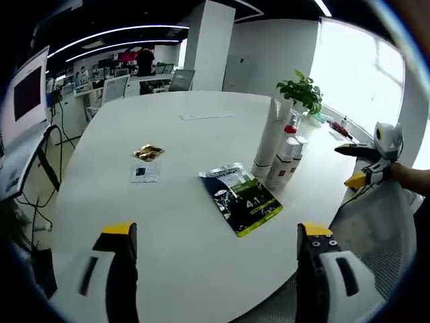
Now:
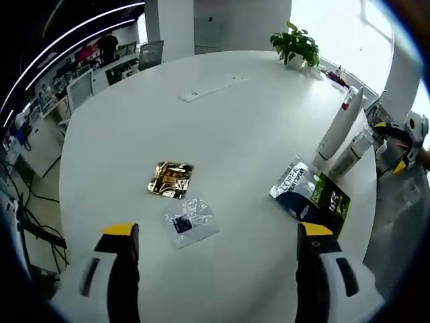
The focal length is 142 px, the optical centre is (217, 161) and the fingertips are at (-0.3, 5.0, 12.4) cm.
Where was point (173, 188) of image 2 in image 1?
[147, 155]
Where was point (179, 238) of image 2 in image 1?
[134, 178]
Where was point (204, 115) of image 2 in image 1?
[189, 129]
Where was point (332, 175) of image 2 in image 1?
[265, 181]
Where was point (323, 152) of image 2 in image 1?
[256, 159]
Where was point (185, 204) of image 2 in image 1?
[149, 164]
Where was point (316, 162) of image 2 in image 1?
[253, 169]
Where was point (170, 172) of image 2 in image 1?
[149, 148]
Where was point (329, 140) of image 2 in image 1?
[260, 148]
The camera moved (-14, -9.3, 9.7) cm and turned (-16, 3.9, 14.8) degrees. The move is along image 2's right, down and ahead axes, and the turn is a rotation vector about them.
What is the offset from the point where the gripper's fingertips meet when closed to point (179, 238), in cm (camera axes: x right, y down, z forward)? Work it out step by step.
Same point in image 1: (134, 178)
Lens distortion: large, but it has little effect on this depth
Corrected for the turn = (134, 178) rotated by (16, -3.9, -14.8) degrees = (124, 161)
Disparity in y = 161 − 238 = -77 px
Pixels from centre = 161 − 161 = 0 px
Depth = (focal length × move down − pixels from centre × move ahead) / disparity = (142 × (-9.3) − 0 × 9.7) / (-77) = (-1320.6 − 0) / (-77) = -1320.6 / (-77) = 17.2 cm
Right of the camera ≈ -5.3 cm
Down from the camera ≈ 10.8 cm
Offset = (right, down, depth) − fingertips = (-5.3, 10.8, 17.2) − (-0.3, 5.0, 12.4) = (-5.0, 5.8, 4.8) cm
Between the fingers? no
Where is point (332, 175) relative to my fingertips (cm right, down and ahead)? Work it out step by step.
Same point in image 1: (265, 181)
Lens distortion: too large to triangulate
Depth by eye ≈ 20.9 cm
Right of the camera ≈ 22.6 cm
Down from the camera ≈ 2.7 cm
Offset = (right, down, depth) − fingertips = (22.6, 2.7, 20.9) − (-0.3, 5.0, 12.4) = (22.9, -2.3, 8.5) cm
Between the fingers? no
